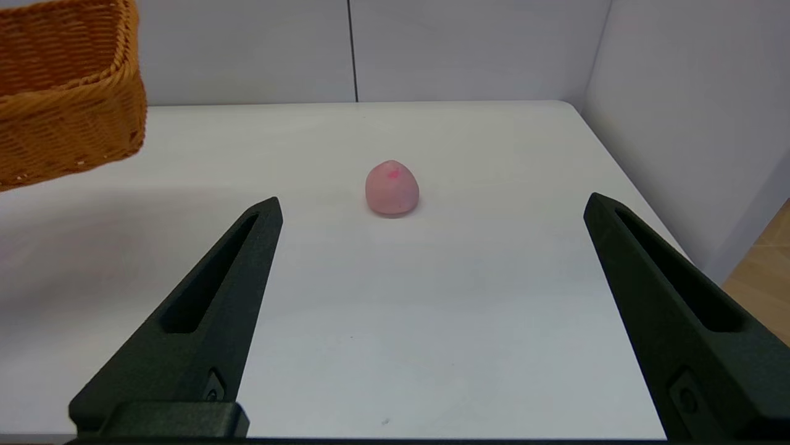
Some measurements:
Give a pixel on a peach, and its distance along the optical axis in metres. (392, 188), 0.403 metres
